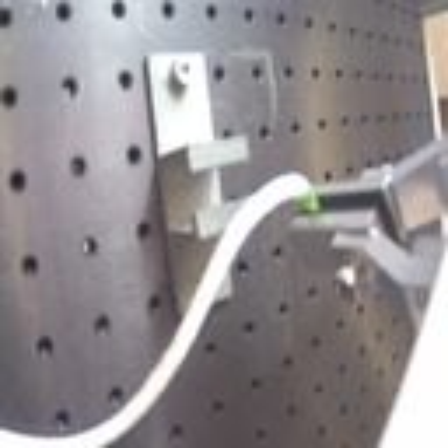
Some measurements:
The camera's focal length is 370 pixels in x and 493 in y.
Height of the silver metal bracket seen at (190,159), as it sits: 0.03 m
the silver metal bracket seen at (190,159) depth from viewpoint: 0.13 m
